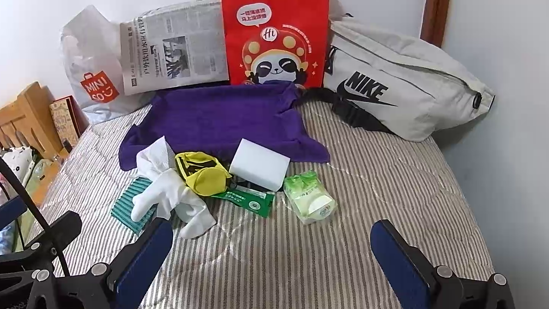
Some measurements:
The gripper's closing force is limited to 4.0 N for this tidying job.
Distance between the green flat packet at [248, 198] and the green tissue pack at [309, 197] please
About 87 millimeters
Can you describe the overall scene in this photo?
A striped fabric surface holds a purple cloth with a small cluster of items in front of it, including a white cloth, a yellow item, a white block and green packaging. Bags and a newspaper stand along the back, and dark gripper parts show at the lower edge.
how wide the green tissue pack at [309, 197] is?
About 55 millimeters
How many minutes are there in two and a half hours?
There are 150 minutes in two and a half hours.
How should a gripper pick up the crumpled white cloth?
Pinch a raised fold and lift gently.
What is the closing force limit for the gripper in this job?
4.0 N
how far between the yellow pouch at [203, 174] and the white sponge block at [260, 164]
About 83 millimeters
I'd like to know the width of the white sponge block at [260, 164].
About 56 millimeters
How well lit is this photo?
The scene is brightly and fairly evenly lit, so the main objects are easy to see.
